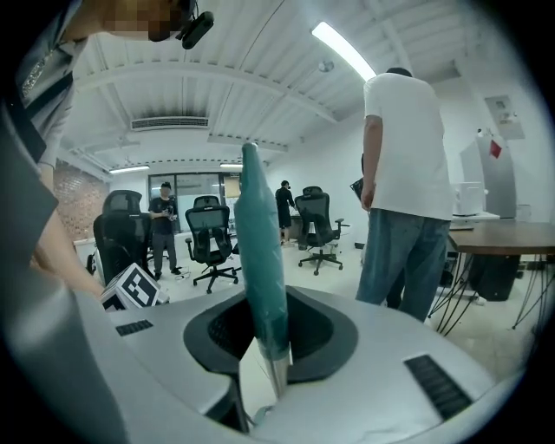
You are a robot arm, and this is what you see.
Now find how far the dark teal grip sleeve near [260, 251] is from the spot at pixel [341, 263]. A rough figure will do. 6 feet
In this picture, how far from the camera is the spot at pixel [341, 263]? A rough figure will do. 6 feet
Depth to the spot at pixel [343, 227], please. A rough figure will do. 7 feet
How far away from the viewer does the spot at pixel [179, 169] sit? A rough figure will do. 12 feet
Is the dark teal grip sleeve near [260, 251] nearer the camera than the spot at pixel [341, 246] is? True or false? true
